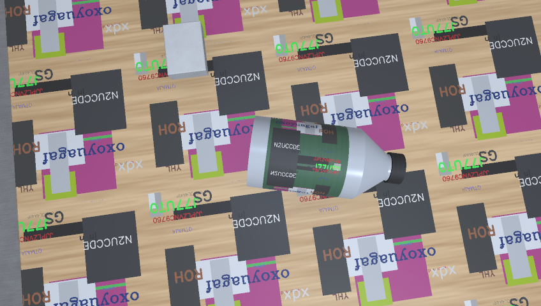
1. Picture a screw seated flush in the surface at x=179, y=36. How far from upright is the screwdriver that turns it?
Approximately 0 degrees
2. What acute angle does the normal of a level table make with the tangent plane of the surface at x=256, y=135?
Approximately 72 degrees
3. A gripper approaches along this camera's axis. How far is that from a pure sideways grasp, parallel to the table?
Approximately 83 degrees
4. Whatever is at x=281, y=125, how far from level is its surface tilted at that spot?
Approximately 43 degrees
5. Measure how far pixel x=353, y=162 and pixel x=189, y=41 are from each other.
Approximately 0.212m
